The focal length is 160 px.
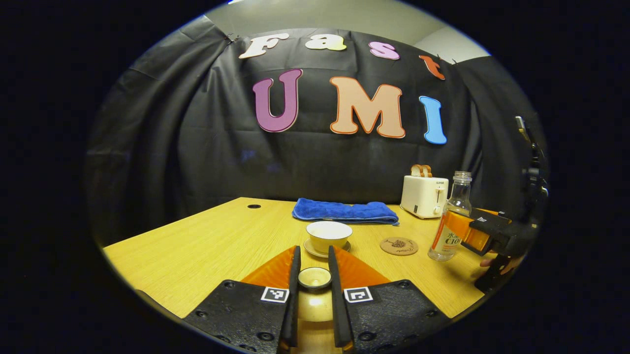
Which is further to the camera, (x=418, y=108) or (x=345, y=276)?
(x=418, y=108)

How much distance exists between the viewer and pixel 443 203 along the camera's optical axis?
1.302 ft

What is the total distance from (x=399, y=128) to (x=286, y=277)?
71.5 centimetres

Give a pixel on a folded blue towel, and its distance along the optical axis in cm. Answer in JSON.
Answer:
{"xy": [345, 212], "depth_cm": 43.5}

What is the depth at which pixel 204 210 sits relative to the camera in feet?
2.032

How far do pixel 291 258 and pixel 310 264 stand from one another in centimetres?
13.9

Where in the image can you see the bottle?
(452, 217)

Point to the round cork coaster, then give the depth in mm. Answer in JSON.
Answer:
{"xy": [398, 245], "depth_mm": 280}

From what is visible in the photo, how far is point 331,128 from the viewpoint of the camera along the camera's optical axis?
0.606 metres

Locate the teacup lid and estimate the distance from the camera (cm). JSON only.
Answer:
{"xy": [315, 278], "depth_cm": 9.6}

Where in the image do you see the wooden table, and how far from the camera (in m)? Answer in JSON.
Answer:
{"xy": [197, 245], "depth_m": 0.234}

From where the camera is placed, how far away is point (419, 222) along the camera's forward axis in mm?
412

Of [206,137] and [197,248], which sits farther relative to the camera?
[206,137]

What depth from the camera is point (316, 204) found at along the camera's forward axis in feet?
1.725

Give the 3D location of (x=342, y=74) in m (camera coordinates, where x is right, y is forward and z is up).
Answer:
(0.123, 0.558, 0.554)

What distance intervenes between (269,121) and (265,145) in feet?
0.395

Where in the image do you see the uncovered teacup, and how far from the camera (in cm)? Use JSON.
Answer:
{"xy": [329, 235], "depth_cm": 27.4}

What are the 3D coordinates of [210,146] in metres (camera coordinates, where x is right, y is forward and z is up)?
(-0.492, 0.607, 0.185)

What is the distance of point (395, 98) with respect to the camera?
0.557 meters

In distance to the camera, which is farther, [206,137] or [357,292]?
[206,137]

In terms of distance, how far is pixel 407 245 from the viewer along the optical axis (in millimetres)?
274

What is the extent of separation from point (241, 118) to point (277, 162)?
30.4 centimetres

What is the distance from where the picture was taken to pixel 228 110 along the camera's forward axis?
611 mm
